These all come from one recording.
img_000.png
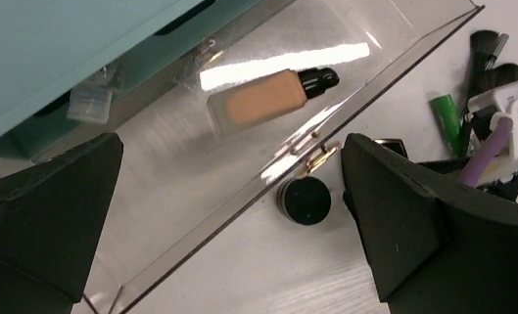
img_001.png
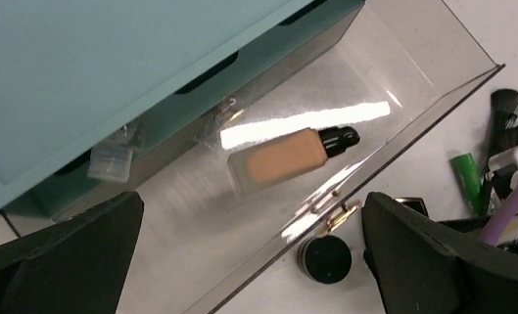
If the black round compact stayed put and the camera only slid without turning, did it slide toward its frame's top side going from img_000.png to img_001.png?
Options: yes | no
yes
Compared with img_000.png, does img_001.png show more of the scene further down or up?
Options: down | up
up
